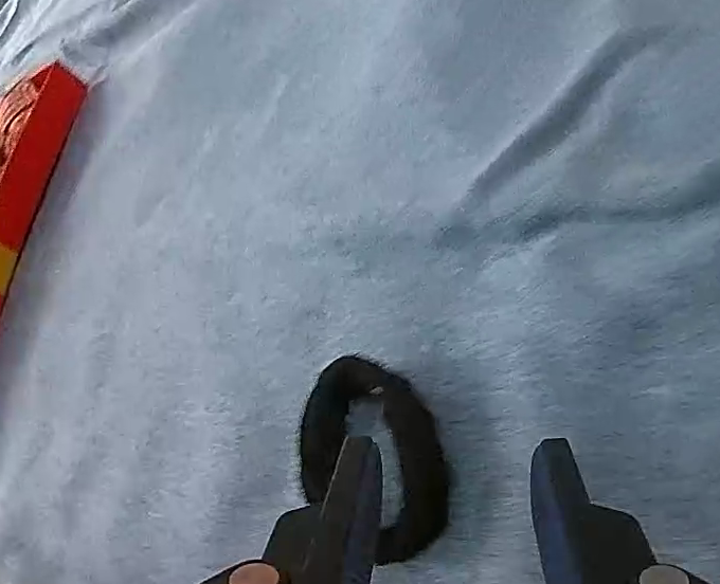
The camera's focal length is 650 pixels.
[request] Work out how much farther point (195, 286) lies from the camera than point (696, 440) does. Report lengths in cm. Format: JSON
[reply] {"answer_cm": 11.4}
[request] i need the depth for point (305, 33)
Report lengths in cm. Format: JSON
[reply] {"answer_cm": 26.5}
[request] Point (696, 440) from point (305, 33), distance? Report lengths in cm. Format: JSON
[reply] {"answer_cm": 22.4}
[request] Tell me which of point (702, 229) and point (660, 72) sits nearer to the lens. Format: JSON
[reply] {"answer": "point (702, 229)"}
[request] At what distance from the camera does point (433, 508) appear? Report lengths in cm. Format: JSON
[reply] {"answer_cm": 14.3}
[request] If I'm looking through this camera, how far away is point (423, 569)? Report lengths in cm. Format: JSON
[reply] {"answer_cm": 14.2}
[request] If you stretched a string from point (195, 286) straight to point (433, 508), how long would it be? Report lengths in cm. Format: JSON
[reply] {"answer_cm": 13.0}
